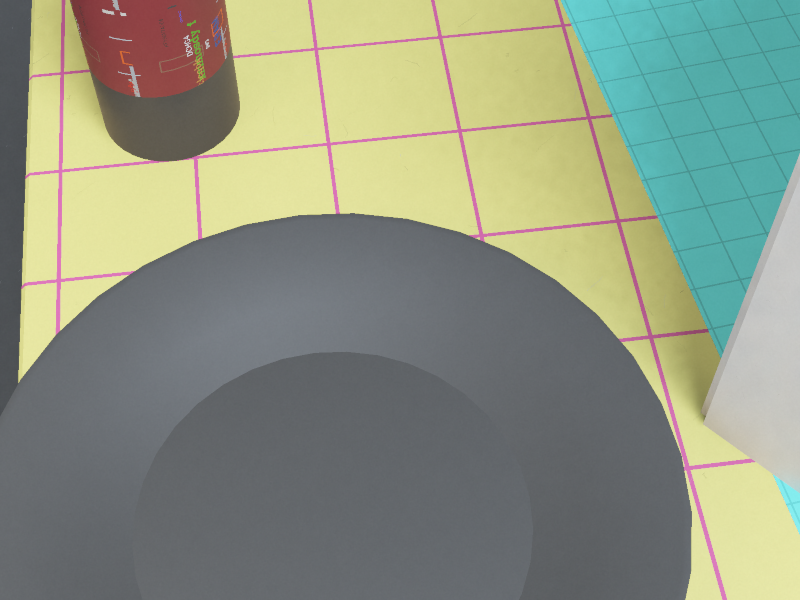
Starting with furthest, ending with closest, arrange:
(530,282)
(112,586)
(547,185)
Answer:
(547,185) > (530,282) > (112,586)

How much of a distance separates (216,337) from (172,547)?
8.4 centimetres

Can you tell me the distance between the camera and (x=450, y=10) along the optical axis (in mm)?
615

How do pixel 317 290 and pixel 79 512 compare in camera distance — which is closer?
pixel 79 512

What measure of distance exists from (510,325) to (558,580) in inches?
3.94

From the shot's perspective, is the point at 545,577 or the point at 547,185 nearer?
the point at 545,577

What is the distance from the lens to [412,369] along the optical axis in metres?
0.501

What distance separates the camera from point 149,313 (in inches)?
19.63

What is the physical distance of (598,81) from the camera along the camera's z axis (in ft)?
1.933

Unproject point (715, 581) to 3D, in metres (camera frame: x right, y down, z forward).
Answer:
(0.110, 0.098, 0.457)

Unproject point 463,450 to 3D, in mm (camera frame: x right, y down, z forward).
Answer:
(23, 55, 481)

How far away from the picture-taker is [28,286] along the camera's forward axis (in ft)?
1.731

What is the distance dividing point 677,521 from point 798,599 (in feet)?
0.172

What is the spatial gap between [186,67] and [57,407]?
0.475 feet

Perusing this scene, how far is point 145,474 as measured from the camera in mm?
476

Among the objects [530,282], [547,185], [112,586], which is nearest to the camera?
[112,586]

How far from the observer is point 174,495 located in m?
0.472

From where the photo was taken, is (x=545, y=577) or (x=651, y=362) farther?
(x=651, y=362)

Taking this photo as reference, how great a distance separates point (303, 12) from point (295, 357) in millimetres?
191

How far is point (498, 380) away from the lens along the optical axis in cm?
49.4

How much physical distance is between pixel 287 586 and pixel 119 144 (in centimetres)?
21.7

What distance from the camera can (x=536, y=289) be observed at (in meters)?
0.500

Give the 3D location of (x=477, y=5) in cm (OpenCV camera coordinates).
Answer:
(3.6, -13.8, 61.7)
